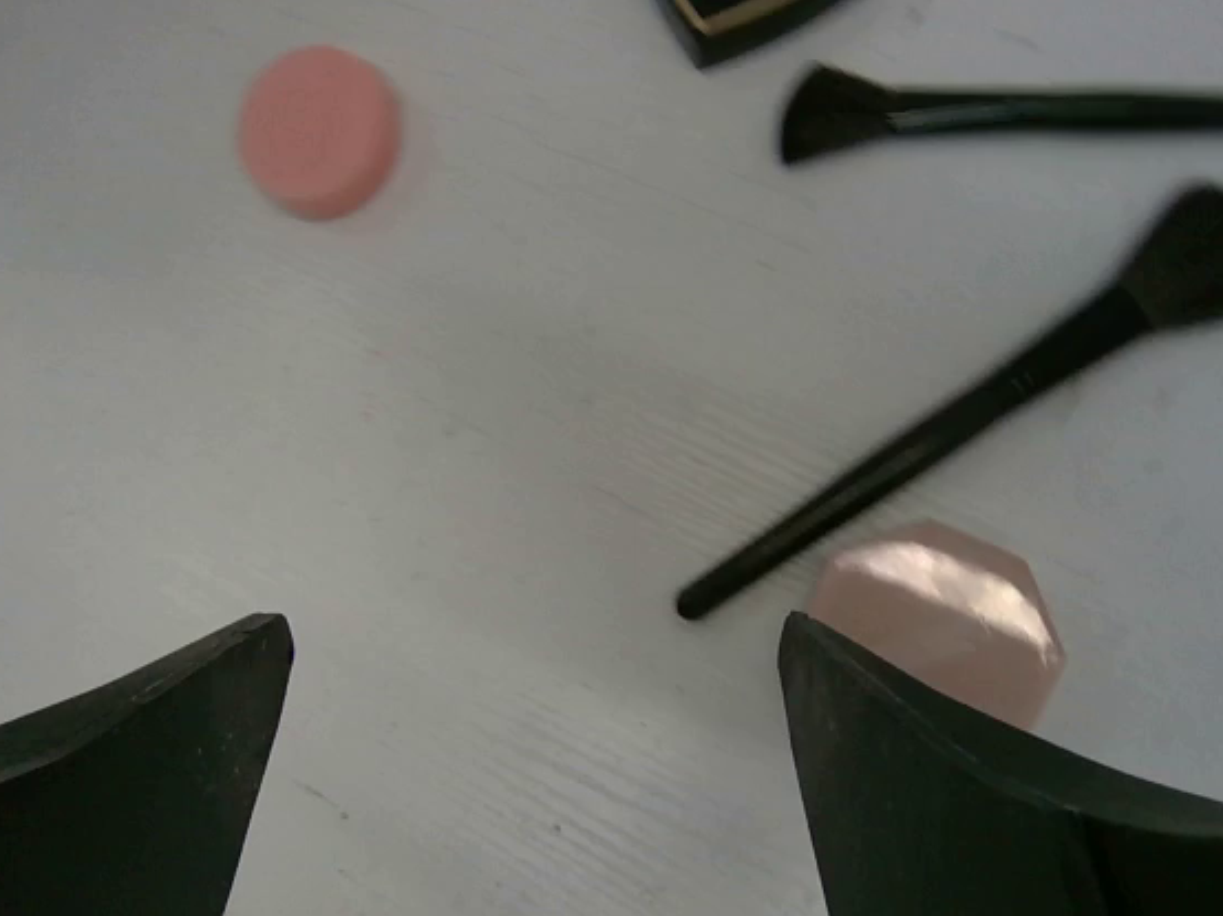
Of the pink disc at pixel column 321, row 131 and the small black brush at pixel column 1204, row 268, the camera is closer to the small black brush.
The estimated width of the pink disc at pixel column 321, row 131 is 2.0 inches.
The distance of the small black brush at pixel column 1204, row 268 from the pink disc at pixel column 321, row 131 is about 10.4 inches.
